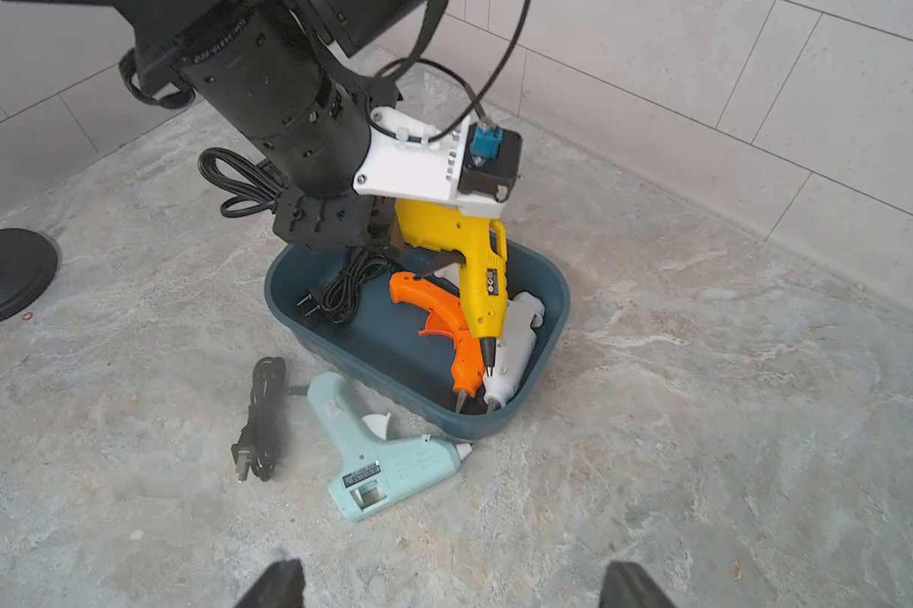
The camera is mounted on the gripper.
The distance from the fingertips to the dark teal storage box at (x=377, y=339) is 392 mm.
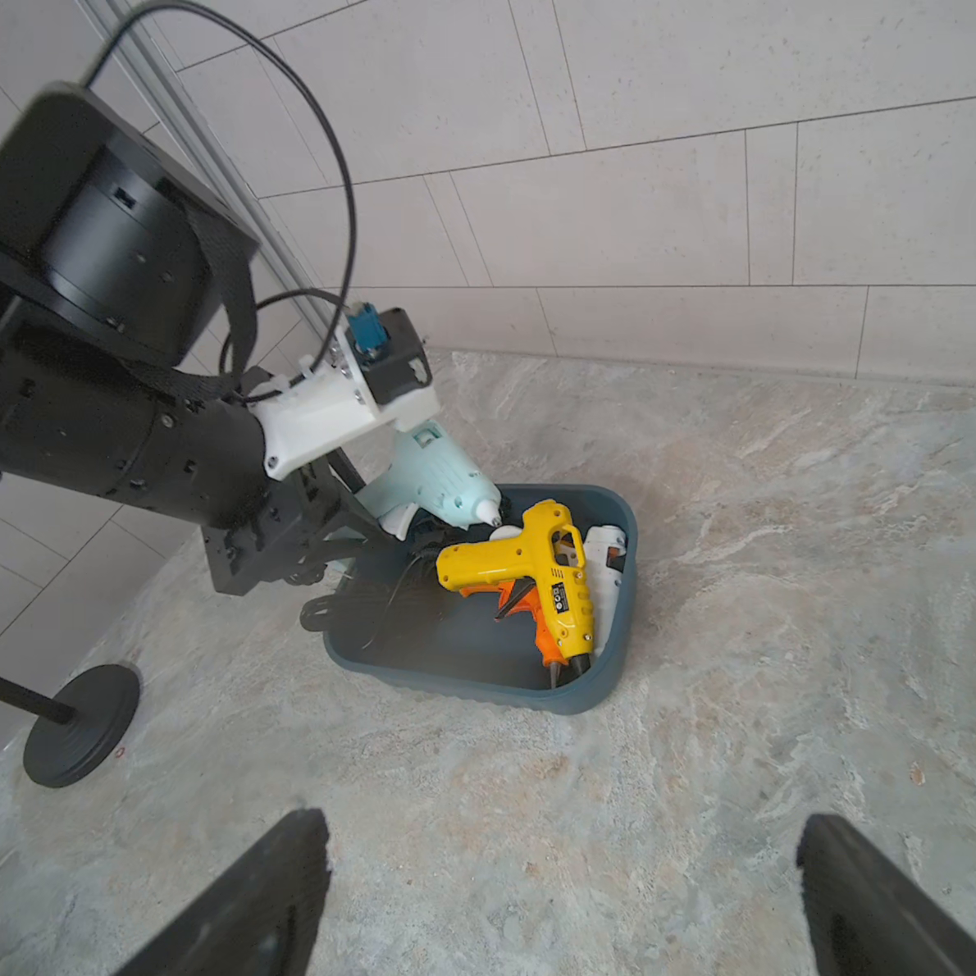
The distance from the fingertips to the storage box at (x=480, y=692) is 322 mm.
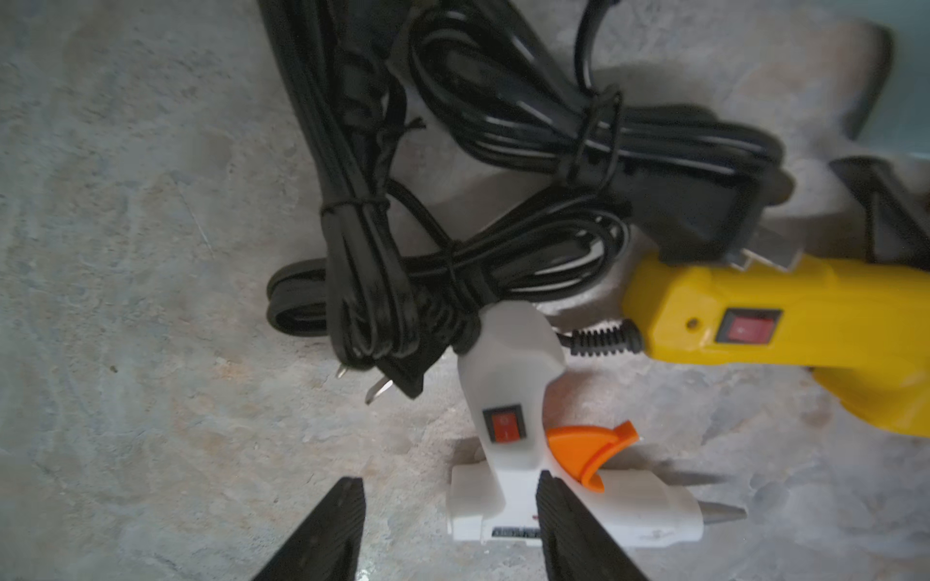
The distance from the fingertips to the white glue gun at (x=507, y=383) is 36 mm.
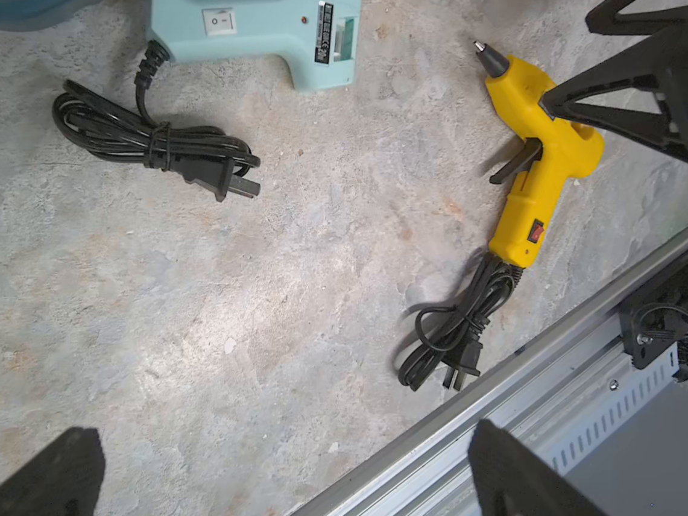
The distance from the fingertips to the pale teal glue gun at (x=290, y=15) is 183 mm.
